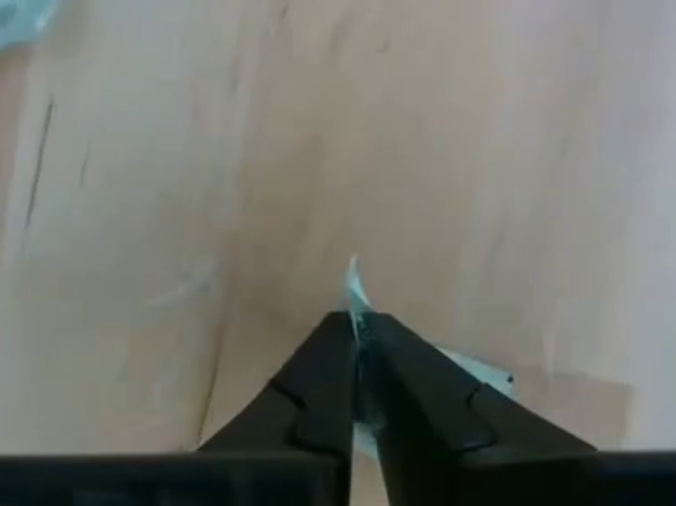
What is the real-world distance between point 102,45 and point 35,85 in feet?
0.049

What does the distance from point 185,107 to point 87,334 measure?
0.048 meters

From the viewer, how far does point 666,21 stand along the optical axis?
0.118 metres

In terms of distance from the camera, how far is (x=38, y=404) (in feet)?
0.355

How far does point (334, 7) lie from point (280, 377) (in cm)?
7.4

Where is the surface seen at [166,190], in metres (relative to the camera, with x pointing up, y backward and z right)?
(0.012, -0.108, -0.034)

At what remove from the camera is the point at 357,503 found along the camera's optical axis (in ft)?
0.382

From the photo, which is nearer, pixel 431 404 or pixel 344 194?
pixel 431 404

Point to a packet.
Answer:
(357, 292)

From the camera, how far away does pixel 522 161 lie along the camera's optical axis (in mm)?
116

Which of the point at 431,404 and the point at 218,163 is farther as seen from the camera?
the point at 218,163

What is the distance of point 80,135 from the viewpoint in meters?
0.106

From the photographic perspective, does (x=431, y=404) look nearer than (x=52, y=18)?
Yes

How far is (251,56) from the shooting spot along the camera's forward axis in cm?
10.9

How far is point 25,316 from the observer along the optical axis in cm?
10.7

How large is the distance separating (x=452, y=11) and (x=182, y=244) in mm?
71

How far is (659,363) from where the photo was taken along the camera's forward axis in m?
0.122

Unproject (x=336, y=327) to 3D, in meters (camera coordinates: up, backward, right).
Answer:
(-0.013, -0.099, 0.000)
